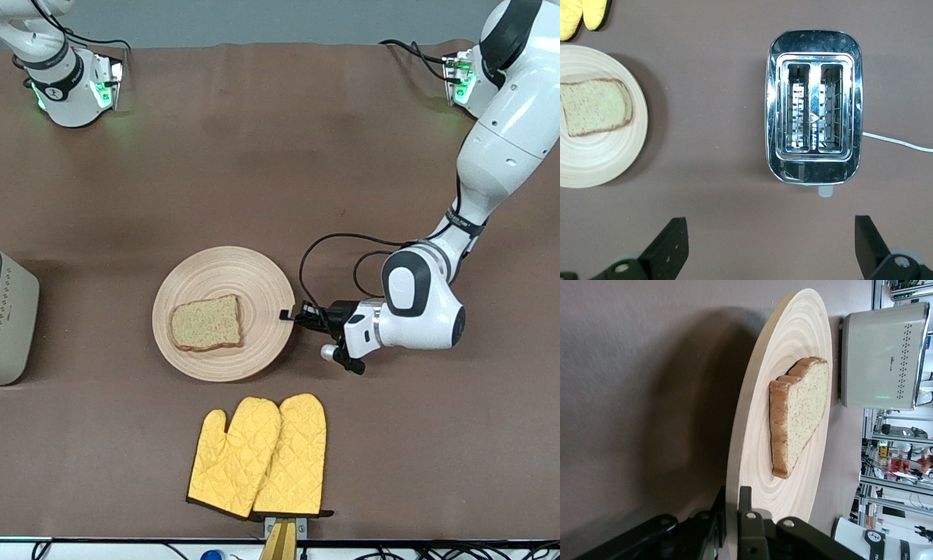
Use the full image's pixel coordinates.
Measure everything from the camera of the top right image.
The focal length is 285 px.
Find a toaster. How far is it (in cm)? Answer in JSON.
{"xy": [813, 117], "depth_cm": 44.8}
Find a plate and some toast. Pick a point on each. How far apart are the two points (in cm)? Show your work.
Plate: pixel (596, 161), depth ≈ 61.6 cm
Toast: pixel (594, 106), depth ≈ 61.9 cm
Difference in the image plane ≈ 11.9 cm
Depth difference = 61.9 - 61.6 = 0.3 cm
Total distance = √(difference in the image plane² + depth difference²) = √(11.9² + 0.3²) = 11.9 cm
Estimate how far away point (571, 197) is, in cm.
64.6
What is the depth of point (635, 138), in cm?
60.6
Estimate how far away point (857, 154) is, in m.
0.449
